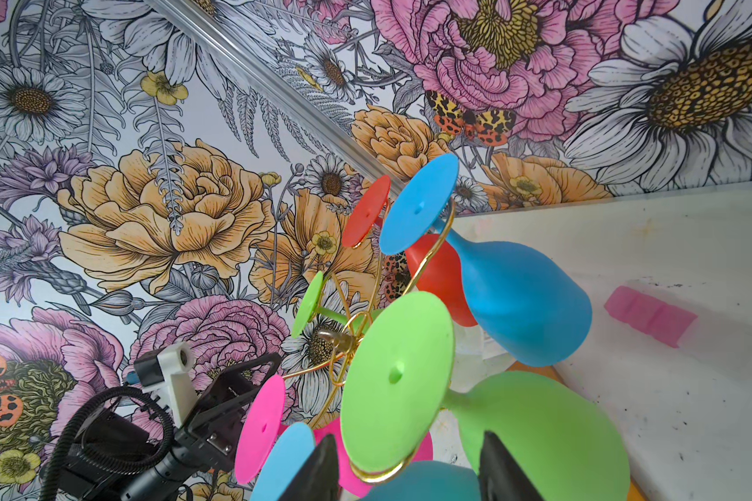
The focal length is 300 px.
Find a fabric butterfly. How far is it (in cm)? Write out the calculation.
Position in the image: (488, 127)
Endpoints: (435, 111), (510, 131)
Size in pixels = sqrt((510 - 435)^2 + (131 - 111)^2) = 78 px
Physical size ≈ 13.8 cm
Depth = focal length * physical size / size in pixels = 300 * 13.8 / 78 = 53.1 cm
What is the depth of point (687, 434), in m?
0.30
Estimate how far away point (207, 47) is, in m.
0.62
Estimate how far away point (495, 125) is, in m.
0.49
